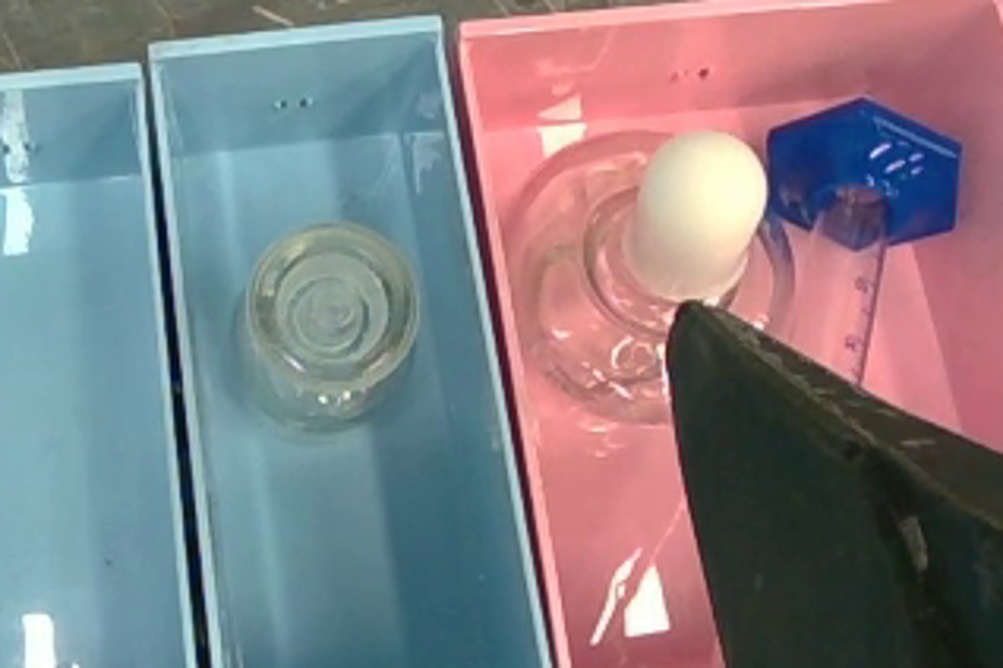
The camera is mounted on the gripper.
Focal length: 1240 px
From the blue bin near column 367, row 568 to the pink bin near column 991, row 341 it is 18.6 cm.
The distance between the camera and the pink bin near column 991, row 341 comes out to 34.4 cm.
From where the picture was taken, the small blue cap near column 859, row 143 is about 34.0 cm away.
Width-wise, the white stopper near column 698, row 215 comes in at 2.5 cm.
